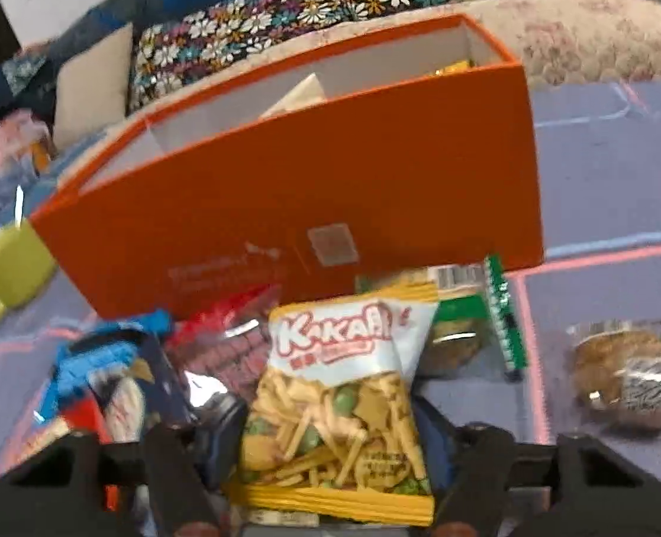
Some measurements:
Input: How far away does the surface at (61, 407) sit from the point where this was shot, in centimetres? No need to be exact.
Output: 20 cm
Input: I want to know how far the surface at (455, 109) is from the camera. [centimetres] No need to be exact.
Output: 16 cm
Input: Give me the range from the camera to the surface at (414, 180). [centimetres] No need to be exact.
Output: 18 cm
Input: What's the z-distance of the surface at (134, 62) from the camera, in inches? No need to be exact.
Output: 51 in
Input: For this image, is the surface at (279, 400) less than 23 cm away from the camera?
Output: Yes
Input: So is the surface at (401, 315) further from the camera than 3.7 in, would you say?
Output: Yes
